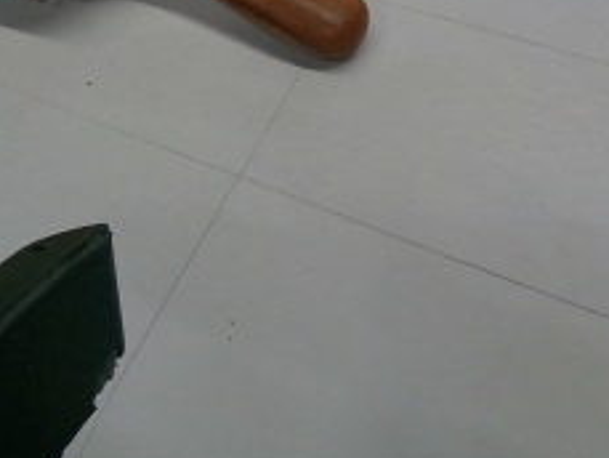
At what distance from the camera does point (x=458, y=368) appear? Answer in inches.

That's 6.6 in.

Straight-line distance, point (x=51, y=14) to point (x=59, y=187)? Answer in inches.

About 3.4 in apart.

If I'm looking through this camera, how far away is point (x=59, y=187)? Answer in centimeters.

It's roughly 21.4 cm from the lens.

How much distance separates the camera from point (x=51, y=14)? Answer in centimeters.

The depth is 25.0 cm.

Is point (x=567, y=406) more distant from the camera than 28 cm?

No.

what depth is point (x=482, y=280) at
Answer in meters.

Roughly 0.178 m.

